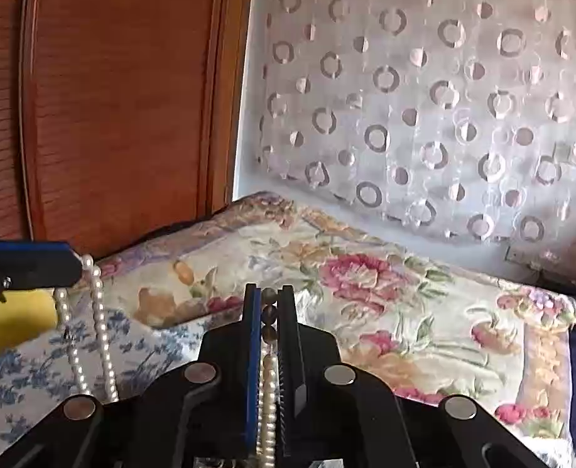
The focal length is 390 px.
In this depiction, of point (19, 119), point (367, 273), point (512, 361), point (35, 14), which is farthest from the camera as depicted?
point (367, 273)

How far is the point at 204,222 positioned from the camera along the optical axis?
54.04 inches

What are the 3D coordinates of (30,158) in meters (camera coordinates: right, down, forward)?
(-0.639, -0.176, 0.793)

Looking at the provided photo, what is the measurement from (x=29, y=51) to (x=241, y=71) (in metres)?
1.691

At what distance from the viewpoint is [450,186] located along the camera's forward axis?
1920 millimetres

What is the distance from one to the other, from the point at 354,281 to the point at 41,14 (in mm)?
1158

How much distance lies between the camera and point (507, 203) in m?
1.791

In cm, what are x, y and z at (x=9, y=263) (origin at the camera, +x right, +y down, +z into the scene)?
(-12.5, 1.6, 14.1)

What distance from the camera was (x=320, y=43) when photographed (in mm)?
1986

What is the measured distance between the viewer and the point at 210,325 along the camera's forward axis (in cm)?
86.5

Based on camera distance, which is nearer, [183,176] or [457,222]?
[183,176]

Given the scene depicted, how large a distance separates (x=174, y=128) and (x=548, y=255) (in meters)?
1.900

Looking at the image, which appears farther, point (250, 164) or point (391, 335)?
point (250, 164)

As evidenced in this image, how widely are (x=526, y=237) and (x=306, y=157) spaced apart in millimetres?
1352

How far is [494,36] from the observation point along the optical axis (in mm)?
1533

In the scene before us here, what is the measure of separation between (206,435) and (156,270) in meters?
0.972

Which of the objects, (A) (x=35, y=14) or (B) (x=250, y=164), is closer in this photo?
(A) (x=35, y=14)

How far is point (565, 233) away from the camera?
5.386 ft

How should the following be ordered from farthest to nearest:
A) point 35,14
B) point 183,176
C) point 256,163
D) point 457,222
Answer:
point 256,163, point 457,222, point 183,176, point 35,14

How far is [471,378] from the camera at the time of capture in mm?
826

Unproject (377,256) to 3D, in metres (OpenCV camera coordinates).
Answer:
(0.315, 0.082, 1.342)

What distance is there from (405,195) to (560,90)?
1035mm

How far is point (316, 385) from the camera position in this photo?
82 millimetres
